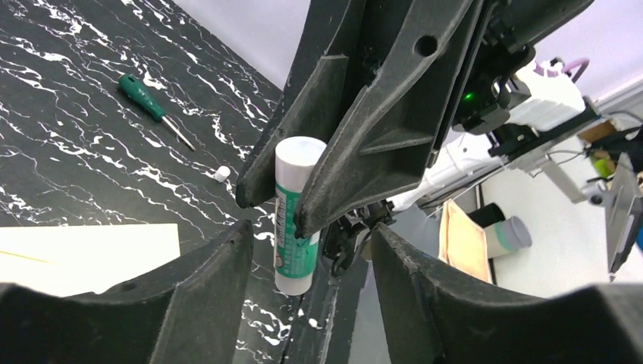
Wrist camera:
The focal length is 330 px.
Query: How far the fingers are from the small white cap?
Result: 442 mm
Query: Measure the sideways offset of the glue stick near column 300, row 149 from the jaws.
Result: left 3 mm
